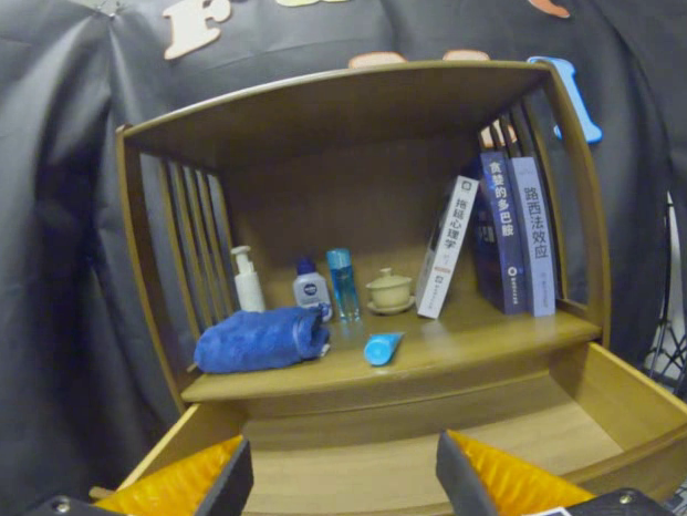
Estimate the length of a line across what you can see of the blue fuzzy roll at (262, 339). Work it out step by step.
True size ~ 19.7 cm
Edges: (197, 345), (329, 334)
Apparent size = sqrt((329 - 197)**2 + (345 - 334)**2) = 132 px
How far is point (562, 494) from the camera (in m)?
0.083
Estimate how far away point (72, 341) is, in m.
0.608
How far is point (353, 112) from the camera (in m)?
0.424
